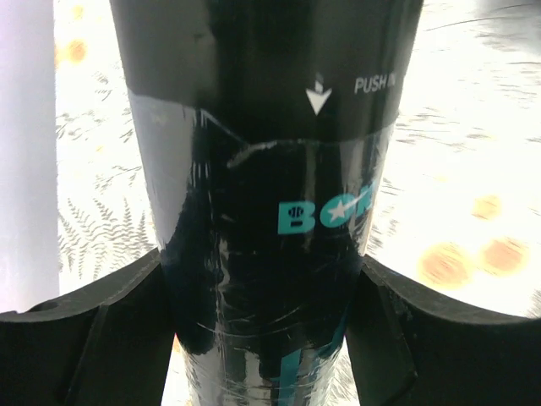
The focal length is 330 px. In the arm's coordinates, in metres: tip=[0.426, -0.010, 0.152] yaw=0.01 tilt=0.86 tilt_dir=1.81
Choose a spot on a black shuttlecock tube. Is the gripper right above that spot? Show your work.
Black shuttlecock tube: at (265, 101)
Spot straight below the gripper: (260, 246)
Error right in the picture ≈ 0.025 m
Error up in the picture ≈ 0.040 m
Picture right, in the arm's axes = (cos(yaw), sin(yaw)) = (cos(0.01), sin(0.01)) = (1.000, 0.010)
Picture up, in the arm's axes = (-sin(yaw), cos(yaw)) = (-0.010, 1.000)
Move = error right × picture right + error up × picture up = 0.025 × (1.000, 0.010) + 0.040 × (-0.010, 1.000) = (0.025, 0.040) m
Goal = tip + move = (0.426, -0.010) + (0.025, 0.040) = (0.451, 0.030) m
Distance to move = √(0.025² + 0.040²) = 0.047 m
Lined up (within 0.02 m)? 0.047 ≥ 0.02, so no
